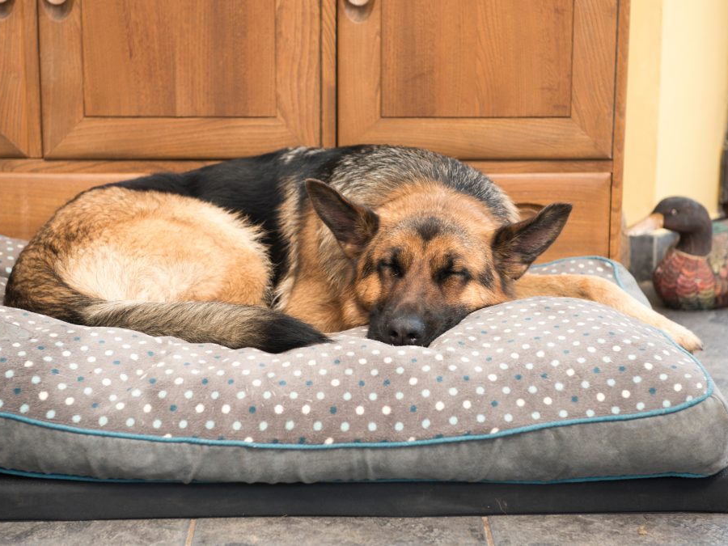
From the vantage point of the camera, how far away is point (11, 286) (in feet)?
7.48

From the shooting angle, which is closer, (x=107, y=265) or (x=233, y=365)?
(x=233, y=365)

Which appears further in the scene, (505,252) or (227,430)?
(505,252)

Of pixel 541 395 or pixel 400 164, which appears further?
pixel 400 164

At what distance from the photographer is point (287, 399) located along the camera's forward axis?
1713mm

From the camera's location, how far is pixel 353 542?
158cm

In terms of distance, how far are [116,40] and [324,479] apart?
2181 millimetres

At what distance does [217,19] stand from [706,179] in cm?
336

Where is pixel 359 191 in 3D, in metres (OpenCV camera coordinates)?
(-0.02, -0.28, 2.70)

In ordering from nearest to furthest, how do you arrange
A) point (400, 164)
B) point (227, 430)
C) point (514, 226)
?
point (227, 430)
point (514, 226)
point (400, 164)

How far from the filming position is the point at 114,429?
5.45ft

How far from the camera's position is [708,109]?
4.88 meters

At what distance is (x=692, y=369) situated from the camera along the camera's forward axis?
69.6 inches

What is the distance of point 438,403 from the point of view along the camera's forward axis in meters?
1.71

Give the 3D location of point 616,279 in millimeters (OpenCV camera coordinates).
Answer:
(916, 23, 2852)

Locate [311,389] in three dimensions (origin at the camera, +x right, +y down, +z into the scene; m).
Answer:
(-0.12, 0.26, 1.73)

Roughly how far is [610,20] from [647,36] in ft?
4.52

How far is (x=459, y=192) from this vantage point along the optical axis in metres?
2.64

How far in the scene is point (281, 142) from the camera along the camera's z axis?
323 cm

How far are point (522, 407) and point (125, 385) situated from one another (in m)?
0.89

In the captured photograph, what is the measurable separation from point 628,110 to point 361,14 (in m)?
2.00

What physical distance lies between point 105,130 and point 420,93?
1.30 m

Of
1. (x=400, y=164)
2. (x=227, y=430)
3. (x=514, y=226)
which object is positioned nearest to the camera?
(x=227, y=430)
